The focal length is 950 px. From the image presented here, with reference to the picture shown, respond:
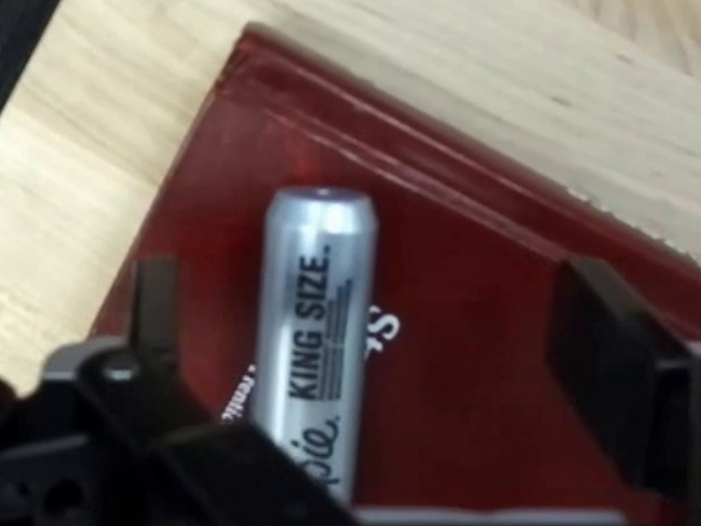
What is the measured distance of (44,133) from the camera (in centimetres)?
21.8

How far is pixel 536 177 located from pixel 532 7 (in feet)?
0.151

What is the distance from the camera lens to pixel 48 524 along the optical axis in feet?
0.373

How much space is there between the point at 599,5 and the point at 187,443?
16.1 cm

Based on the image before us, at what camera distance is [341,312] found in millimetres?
183

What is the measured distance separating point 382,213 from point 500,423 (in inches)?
1.98

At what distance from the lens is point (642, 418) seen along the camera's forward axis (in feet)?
0.467

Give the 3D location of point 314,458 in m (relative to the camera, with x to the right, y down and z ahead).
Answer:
(-0.008, 0.038, 0.190)

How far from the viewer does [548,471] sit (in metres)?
0.207

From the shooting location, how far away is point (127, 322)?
0.628 feet

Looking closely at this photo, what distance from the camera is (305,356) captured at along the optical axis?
184mm

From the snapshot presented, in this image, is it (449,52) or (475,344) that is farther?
(449,52)

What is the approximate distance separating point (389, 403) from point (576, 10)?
97mm

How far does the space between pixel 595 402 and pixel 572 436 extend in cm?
4.9

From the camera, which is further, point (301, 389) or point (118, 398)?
point (301, 389)

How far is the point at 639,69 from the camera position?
8.85 inches

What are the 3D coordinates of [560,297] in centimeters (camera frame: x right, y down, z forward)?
(3.5, 0.6, 17.1)

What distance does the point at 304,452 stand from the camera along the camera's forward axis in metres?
0.190

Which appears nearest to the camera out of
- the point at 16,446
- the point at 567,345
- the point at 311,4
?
the point at 16,446

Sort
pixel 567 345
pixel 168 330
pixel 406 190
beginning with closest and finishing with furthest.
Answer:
1. pixel 168 330
2. pixel 567 345
3. pixel 406 190

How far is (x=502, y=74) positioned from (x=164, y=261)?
104 millimetres

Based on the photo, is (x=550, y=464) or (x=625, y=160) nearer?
(x=550, y=464)

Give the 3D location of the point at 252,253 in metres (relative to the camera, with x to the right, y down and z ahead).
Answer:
(-0.020, -0.002, 0.191)
